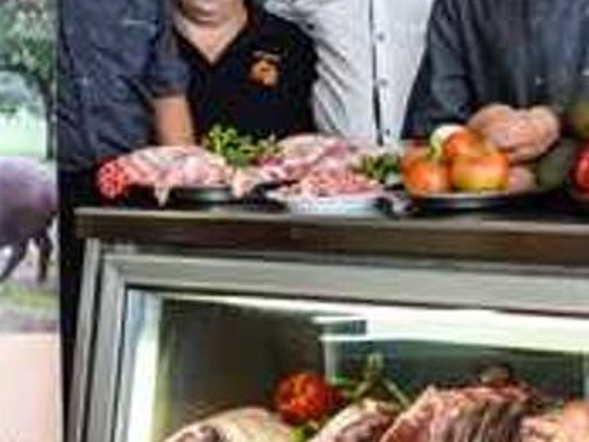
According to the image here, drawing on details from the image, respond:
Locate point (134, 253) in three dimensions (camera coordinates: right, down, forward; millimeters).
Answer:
(-223, 45, 2584)

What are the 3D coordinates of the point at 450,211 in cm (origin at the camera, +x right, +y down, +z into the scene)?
(21, -1, 237)

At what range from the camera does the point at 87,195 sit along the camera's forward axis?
10.7 ft

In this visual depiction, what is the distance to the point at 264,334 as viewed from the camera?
2761mm

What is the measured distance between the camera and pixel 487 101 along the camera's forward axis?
3.33 m

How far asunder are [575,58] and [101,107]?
868 mm

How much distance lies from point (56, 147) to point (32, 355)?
0.34 metres

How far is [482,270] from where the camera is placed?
2.26 m

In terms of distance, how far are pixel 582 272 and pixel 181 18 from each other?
176cm

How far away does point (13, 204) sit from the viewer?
296 cm

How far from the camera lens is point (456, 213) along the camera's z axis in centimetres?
237

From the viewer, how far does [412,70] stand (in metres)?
3.78

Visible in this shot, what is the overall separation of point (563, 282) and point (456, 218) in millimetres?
205

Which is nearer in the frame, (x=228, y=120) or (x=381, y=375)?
(x=381, y=375)

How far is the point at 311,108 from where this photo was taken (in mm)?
3851

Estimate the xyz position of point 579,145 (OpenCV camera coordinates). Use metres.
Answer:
(0.40, -0.11, 2.49)

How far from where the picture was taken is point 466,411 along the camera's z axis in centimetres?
248

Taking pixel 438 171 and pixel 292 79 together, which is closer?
pixel 438 171

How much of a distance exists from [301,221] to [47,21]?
2.35 ft

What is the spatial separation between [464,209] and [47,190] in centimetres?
85
